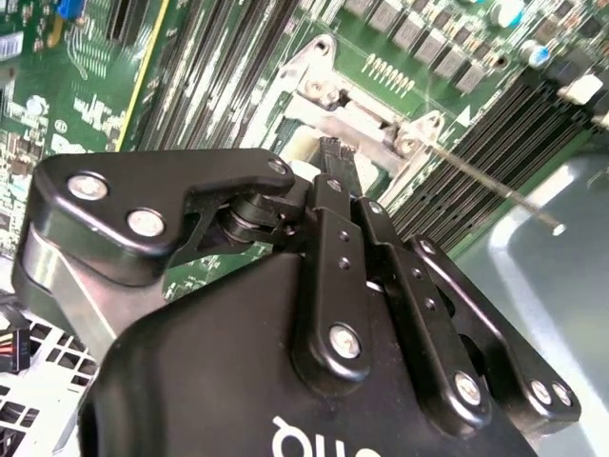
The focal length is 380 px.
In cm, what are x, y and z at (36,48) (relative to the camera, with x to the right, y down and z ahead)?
(-9.3, -6.3, 13.1)

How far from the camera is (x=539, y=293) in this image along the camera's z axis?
161mm

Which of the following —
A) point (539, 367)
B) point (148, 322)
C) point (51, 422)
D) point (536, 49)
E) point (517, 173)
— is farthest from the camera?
point (51, 422)

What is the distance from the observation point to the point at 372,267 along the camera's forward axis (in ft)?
0.37

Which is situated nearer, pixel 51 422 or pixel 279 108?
pixel 279 108

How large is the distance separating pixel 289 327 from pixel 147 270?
29mm

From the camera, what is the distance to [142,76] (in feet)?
0.41

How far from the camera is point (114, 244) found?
67mm

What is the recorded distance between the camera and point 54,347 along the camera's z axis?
0.850ft

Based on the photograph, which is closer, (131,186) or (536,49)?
(131,186)

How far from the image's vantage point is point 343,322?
72 mm

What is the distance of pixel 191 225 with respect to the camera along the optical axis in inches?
3.98

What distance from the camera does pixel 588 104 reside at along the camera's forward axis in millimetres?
140

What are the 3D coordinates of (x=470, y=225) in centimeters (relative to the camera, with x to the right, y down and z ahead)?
(8.6, -0.1, 19.2)

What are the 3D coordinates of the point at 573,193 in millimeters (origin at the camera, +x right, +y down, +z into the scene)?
(122, -15, 169)

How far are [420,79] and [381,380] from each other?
12.4 centimetres

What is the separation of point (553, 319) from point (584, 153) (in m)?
0.08

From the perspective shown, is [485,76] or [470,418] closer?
[470,418]

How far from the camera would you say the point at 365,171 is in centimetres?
17.0

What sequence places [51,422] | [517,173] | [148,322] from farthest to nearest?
1. [51,422]
2. [517,173]
3. [148,322]

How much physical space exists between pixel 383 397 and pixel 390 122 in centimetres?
12.1

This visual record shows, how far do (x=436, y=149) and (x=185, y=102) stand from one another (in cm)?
10.8

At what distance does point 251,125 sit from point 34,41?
0.08 m
